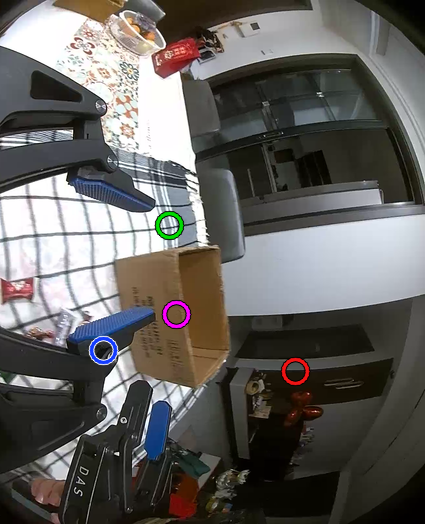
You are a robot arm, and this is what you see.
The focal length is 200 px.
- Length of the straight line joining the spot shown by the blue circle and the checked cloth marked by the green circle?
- 473 millimeters
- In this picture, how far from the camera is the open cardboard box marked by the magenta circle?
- 283 millimeters
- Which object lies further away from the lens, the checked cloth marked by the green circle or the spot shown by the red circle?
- the spot shown by the red circle
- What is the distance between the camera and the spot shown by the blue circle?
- 73 millimeters
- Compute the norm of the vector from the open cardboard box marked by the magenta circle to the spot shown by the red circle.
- 2499 millimeters
